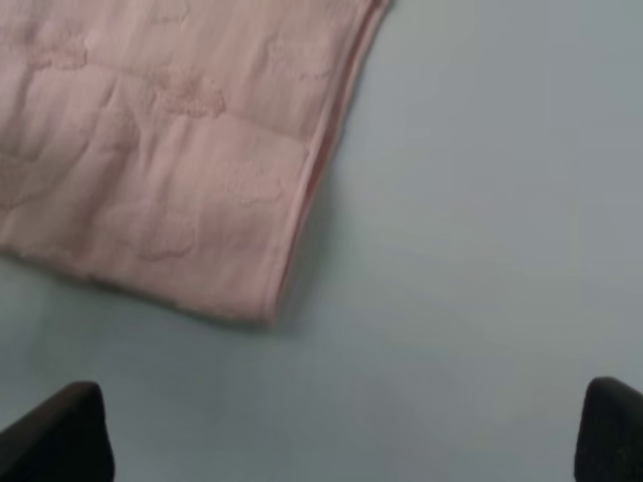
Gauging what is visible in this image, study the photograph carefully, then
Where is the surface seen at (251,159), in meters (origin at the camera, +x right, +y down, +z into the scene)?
(-0.042, -0.049, 0.355)

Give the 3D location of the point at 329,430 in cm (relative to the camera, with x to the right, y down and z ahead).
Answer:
(0.3, 10.5, 34.6)

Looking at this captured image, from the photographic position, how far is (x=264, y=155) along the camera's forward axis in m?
0.356

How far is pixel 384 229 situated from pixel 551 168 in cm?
11.4

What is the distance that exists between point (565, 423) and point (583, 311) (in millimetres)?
67

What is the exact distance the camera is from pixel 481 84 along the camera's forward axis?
0.386 metres

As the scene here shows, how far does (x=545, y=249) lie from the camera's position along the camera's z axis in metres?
0.376

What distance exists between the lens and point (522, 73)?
15.37 inches

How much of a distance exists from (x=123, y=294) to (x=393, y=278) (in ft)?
0.505

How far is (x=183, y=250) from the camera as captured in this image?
13.42 inches

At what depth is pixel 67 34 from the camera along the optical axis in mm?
354

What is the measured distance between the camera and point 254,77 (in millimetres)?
364

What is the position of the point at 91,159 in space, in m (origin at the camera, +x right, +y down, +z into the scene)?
(-0.129, -0.047, 0.343)

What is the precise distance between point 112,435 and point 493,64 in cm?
31.4

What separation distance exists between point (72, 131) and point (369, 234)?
178mm

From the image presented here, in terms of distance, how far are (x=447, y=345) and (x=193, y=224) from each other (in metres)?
0.163

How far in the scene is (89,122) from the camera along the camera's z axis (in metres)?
0.347

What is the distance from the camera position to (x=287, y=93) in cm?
36.5
